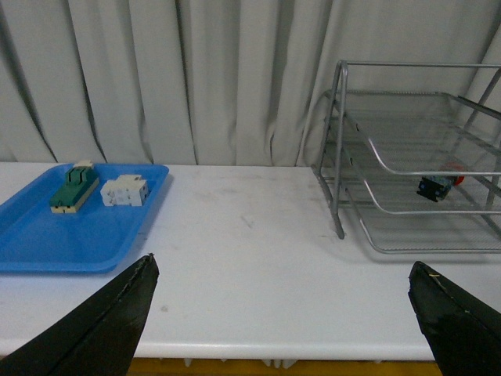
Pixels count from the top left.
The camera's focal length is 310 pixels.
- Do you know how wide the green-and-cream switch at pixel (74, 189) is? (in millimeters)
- It's about 55 mm across.
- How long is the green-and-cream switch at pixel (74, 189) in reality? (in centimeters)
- I'd put the green-and-cream switch at pixel (74, 189) at 11.7 cm.
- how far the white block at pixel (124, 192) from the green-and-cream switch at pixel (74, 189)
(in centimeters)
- It's about 9.8 cm.
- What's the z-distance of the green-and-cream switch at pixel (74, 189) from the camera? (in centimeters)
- The green-and-cream switch at pixel (74, 189) sits about 59.0 cm away.
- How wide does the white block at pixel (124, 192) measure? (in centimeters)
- 8.4 cm, roughly.
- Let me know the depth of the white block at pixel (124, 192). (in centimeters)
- Close to 58.2 cm.
